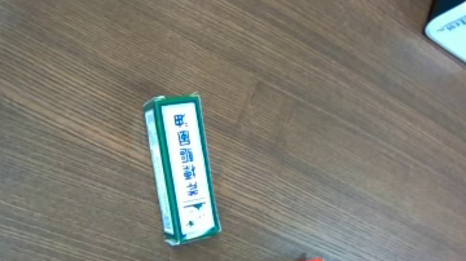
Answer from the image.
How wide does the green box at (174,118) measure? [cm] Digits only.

3.6

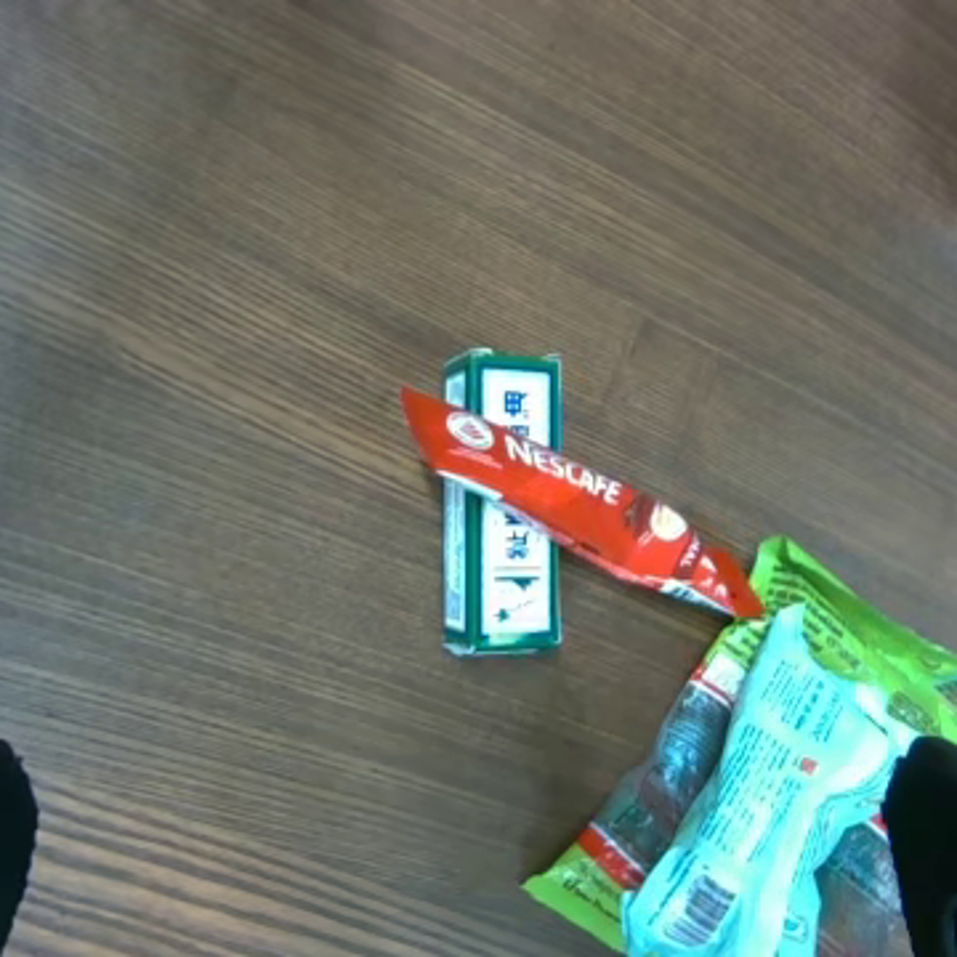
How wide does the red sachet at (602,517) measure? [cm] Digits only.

2.5

